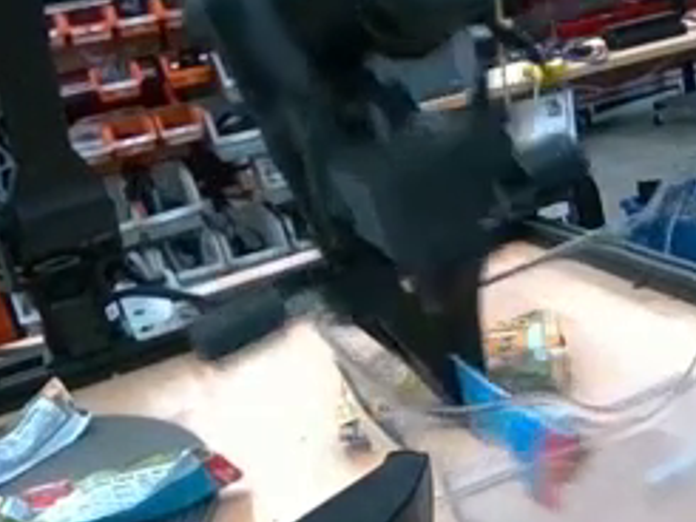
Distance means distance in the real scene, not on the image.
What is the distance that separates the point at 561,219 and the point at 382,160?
0.476m

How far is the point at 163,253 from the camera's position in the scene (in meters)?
2.307

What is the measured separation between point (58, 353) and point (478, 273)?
43.6cm

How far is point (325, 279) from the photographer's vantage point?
15.37 inches

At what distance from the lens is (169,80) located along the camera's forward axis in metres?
2.274

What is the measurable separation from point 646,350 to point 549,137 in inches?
7.60

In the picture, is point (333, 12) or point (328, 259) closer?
point (333, 12)

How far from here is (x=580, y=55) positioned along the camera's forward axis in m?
2.525

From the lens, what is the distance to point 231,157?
2275 mm

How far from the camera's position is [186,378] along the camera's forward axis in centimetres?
68.3

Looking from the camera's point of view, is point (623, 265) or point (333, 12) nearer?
point (333, 12)

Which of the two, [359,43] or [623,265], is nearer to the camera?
[359,43]

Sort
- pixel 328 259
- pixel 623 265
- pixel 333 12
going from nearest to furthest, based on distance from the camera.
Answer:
pixel 333 12
pixel 328 259
pixel 623 265

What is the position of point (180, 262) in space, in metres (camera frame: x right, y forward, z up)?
(-0.378, 2.314, -0.008)

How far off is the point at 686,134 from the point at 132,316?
3987 millimetres

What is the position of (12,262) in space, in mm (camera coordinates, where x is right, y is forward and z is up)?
(-228, 707, -3)

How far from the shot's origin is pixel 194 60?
7.420 ft

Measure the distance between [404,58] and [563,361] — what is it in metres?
0.246

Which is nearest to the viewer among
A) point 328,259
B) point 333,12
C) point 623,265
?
point 333,12

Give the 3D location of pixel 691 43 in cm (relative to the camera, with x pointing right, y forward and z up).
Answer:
(94.2, 243.8, 60.1)

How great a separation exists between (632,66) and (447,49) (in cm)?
221.1

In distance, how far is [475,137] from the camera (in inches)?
13.48

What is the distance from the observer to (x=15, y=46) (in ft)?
2.092
